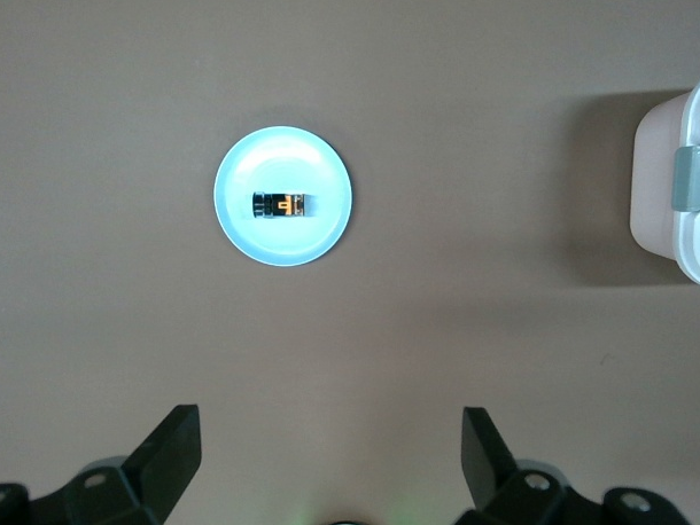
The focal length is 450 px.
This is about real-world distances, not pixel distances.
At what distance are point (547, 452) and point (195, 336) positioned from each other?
554mm

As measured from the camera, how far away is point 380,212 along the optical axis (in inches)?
23.96

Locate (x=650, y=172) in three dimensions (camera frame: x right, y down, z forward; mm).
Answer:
(361, -108, 523)

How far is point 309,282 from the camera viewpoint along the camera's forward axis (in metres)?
0.63

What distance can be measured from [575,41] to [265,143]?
419 mm

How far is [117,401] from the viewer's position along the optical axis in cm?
68.0

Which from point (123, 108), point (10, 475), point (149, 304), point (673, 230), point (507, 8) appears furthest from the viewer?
point (10, 475)

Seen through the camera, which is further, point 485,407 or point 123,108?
point 485,407

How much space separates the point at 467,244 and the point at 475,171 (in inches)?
3.92

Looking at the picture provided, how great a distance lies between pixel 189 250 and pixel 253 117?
20.5 cm

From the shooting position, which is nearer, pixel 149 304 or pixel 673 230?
pixel 673 230

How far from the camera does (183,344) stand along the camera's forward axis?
2.158 feet

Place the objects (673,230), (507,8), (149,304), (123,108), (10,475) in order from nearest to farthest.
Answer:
(673,230), (507,8), (123,108), (149,304), (10,475)

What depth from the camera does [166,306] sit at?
25.54 inches

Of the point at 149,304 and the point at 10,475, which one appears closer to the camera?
the point at 149,304

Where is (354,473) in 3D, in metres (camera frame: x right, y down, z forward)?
(0.006, 0.326, 0.682)

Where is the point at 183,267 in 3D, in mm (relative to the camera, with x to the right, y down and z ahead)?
(-237, 7, 637)

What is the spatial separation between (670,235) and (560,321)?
192 millimetres

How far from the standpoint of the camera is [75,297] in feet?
2.14

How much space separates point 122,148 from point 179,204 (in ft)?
0.35

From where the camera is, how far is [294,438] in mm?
676

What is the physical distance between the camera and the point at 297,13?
1.865 ft

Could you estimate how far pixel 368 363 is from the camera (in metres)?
0.65
